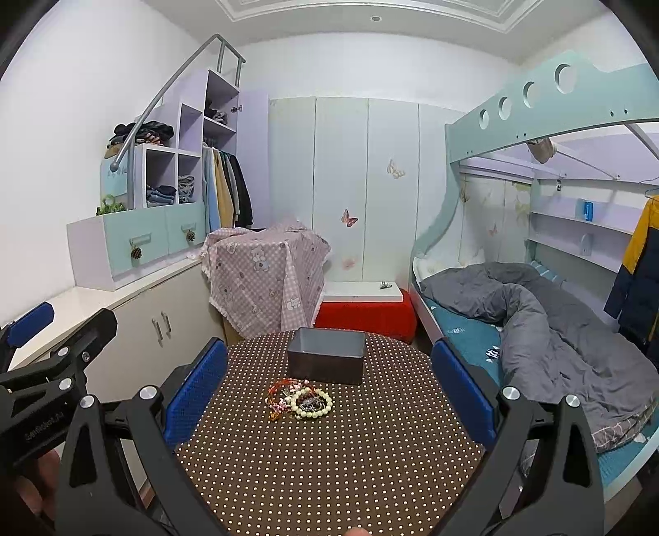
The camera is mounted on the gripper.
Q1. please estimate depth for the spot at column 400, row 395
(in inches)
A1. I'd estimate 16.1 in.

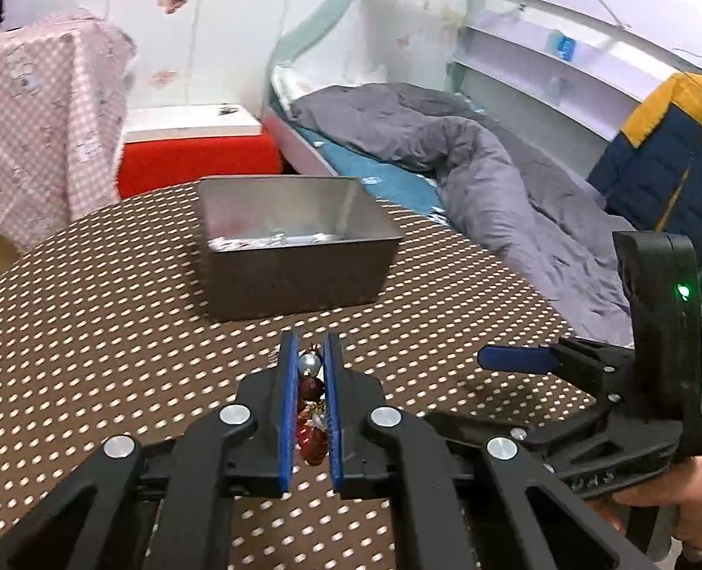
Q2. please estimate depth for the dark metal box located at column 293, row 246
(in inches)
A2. I'd estimate 9.2 in.

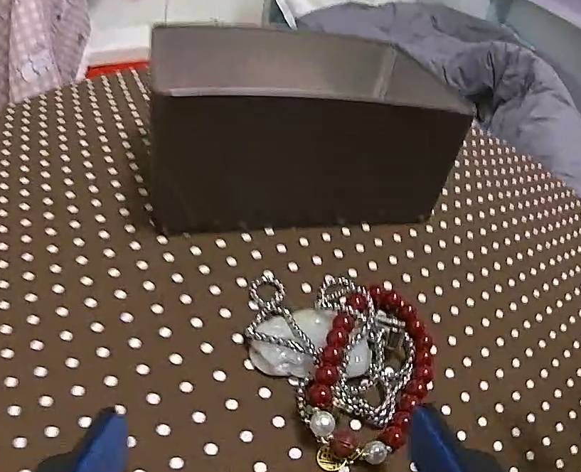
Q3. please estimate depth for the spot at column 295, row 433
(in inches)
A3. I'd estimate 5.1 in.

